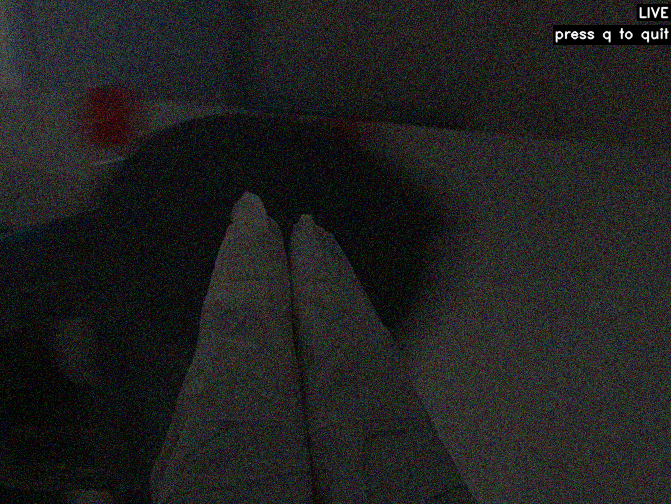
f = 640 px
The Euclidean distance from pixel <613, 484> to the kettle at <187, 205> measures 38.3 centimetres.
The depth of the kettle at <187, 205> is 21.2 centimetres.
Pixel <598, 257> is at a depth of 62.2 centimetres.
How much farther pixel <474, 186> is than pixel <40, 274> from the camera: 47.1 centimetres.
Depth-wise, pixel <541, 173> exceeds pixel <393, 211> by 47.4 centimetres.
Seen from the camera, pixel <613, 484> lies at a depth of 45.7 centimetres.
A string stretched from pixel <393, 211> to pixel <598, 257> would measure 45.1 centimetres.
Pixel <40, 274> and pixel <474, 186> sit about 52.8 centimetres from each other.
